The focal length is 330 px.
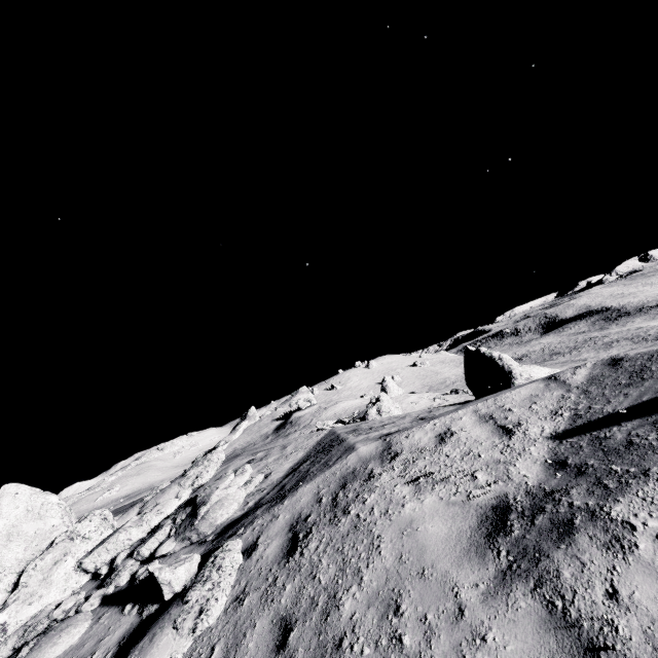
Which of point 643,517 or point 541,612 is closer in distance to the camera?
point 541,612

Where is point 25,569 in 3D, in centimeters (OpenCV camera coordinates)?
(-802, 633, 868)

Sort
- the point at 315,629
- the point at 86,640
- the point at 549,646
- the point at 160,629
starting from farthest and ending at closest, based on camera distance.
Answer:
the point at 86,640 → the point at 160,629 → the point at 315,629 → the point at 549,646

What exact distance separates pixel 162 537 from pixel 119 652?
107 inches

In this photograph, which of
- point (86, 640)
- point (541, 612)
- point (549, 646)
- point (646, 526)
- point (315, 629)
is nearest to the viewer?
point (549, 646)

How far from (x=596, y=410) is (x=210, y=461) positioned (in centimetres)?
1073

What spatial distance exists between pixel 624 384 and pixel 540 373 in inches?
226

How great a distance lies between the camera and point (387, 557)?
13.3 feet

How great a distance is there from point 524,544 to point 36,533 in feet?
41.5

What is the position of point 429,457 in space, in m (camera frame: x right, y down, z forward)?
(1.77, 2.25, 5.79)

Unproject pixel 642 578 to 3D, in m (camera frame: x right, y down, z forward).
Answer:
(2.53, 2.01, 2.66)

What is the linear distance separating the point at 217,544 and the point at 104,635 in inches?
80.7

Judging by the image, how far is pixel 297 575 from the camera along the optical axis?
4.57 m

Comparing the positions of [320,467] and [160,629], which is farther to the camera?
[320,467]

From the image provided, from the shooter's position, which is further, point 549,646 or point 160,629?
point 160,629

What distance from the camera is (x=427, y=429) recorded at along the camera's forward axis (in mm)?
6871

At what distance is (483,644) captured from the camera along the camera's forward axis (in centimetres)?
275

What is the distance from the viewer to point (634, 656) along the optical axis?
89.7 inches

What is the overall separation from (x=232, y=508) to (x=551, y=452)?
20.2ft

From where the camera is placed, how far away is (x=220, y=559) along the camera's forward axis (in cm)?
539

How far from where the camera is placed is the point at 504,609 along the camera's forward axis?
9.56 ft

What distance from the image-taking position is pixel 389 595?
11.8ft

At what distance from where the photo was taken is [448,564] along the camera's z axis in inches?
140
